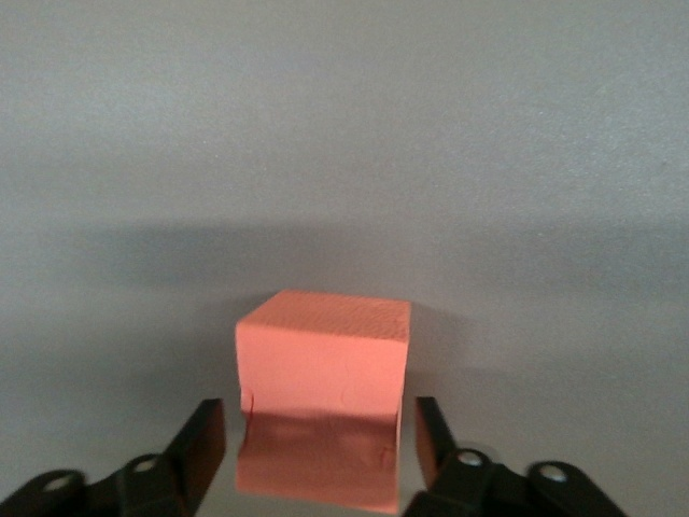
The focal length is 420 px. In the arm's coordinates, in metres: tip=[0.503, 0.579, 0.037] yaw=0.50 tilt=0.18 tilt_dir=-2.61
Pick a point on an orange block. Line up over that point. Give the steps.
Orange block: at (324, 360)
Spot straight below the gripper: (319, 411)
Gap right in the image ≈ 0.008 m
Gap up in the image ≈ 0.029 m
Image right, in the arm's axes = (cos(yaw), sin(yaw)) = (cos(0.50), sin(0.50)) = (0.878, 0.479)
Image up, in the arm's axes = (-sin(yaw), cos(yaw)) = (-0.479, 0.878)
Move = gap right · image right + gap up · image up = 0.008 · (0.878, 0.479) + 0.029 · (-0.479, 0.878) = (-0.007, 0.029) m
New position = tip + move = (0.503, 0.579) + (-0.007, 0.029) = (0.496, 0.608) m
Distance to move = √((-0.007)² + 0.029²) = 0.030 m
Lined up before moving (within 0.02 m)? 0.030 ≥ 0.02, so no
